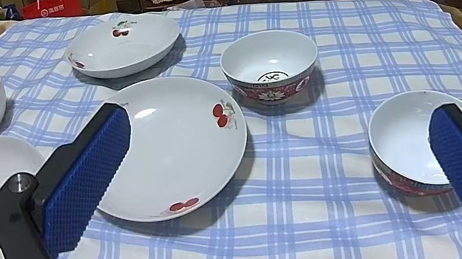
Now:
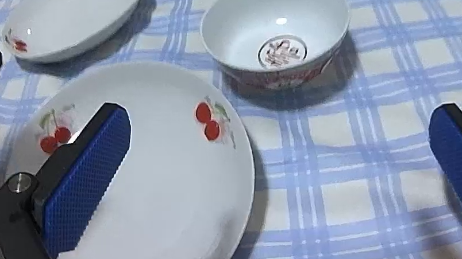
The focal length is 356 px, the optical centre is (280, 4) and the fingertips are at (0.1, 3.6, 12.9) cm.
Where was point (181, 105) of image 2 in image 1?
[202, 106]
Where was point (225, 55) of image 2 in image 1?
[234, 77]
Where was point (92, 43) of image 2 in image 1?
[137, 68]
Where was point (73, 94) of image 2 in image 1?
[121, 98]
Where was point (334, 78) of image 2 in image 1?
[306, 98]
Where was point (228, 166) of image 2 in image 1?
[230, 141]
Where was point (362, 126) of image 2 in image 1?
[321, 127]
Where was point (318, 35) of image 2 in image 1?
[296, 68]
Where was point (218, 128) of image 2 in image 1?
[227, 119]
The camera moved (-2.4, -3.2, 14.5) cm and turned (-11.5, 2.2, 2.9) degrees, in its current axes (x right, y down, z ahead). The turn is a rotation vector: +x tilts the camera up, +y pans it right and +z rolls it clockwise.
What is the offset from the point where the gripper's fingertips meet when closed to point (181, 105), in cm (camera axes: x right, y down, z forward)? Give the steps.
In image 1: (202, 106)
Lens distortion: small
With the camera's turn undone = (202, 106) rotated by (11.5, -2.2, -2.9) degrees = (194, 37)
Shift in y = 37 - 105 = -68 px
Pixels from centre = 37 - 4 = 33 px
Depth = (focal length * move down - pixels from centre * move ahead) / shift = (356 * (-3.2) - 33 * 14.5) / (-68) = (-1139.2 - 478.5) / (-68) = -1617.7 / (-68) = 23.8 cm
Right of the camera ≈ -7.0 cm
Down from the camera ≈ 7.2 cm
Offset = (right, down, depth) - fingertips = (-7.0, 7.2, 23.8) - (0.1, 3.6, 12.9) = (-7.1, 3.6, 10.9) cm
Would the fingertips close on that exact spot? no
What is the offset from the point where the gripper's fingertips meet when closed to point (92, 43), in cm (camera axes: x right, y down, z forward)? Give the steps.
In image 1: (137, 68)
Lens distortion: significant, but it mostly cancels in the depth
With the camera's turn undone = (137, 68) rotated by (11.5, -2.2, -2.9) degrees = (125, 4)
Shift in y = 4 - 43 = -39 px
Pixels from centre = 4 - 4 = 0 px
Depth = (focal length * move down - pixels from centre * move ahead) / shift = (356 * (-3.2) - 0 * 14.5) / (-39) = (-1139.2 - 0) / (-39) = -1139.2 / (-39) = 29.2 cm
Right of the camera ≈ -17.3 cm
Down from the camera ≈ 3.6 cm
Offset = (right, down, depth) - fingertips = (-17.3, 3.6, 29.2) - (0.1, 3.6, 12.9) = (-17.4, 0.0, 16.3) cm
Would the fingertips close on that exact spot? no
